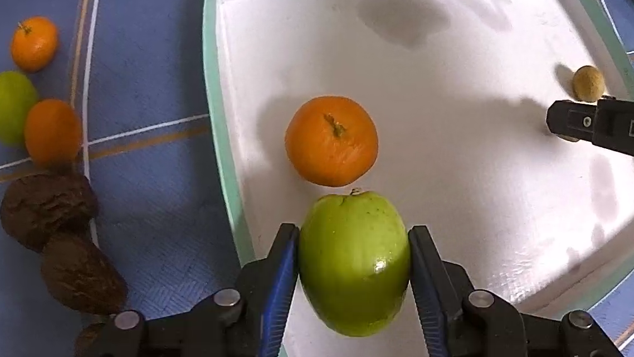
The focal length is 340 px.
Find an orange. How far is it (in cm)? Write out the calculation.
Pixel: (330, 136)
Endpoints: (304, 104), (358, 177)
Size in pixels = sqrt((358 - 304)^2 + (177 - 104)^2) = 91 px
Physical size: about 3.7 cm
Depth = focal length * physical size / size in pixels = 340 * 3.7 / 91 = 13.8 cm
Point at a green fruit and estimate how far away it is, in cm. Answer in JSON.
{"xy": [354, 242], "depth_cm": 9.9}
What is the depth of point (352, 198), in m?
0.11
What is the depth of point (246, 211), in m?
0.14
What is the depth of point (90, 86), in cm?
15.2
